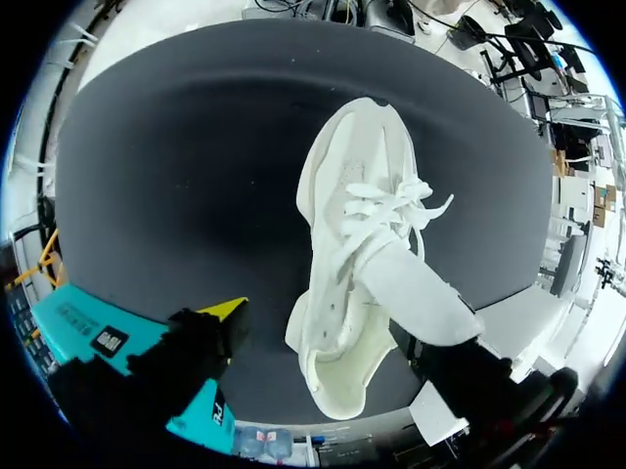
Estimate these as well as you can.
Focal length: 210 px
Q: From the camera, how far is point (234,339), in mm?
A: approximately 78 mm
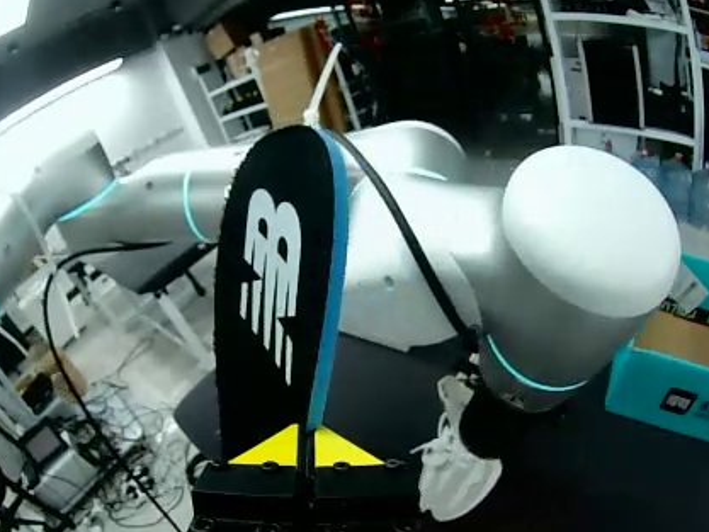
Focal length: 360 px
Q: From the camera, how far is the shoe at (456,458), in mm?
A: approximately 427 mm
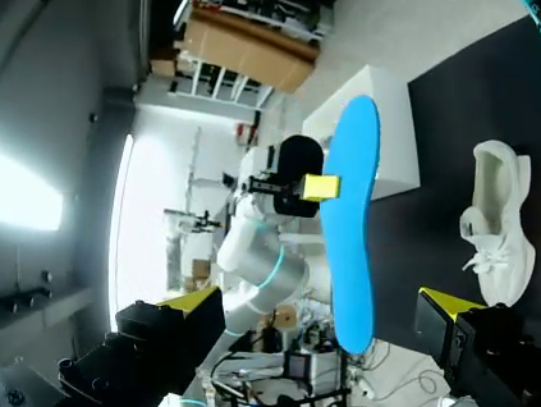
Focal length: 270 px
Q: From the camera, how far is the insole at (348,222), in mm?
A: approximately 243 mm
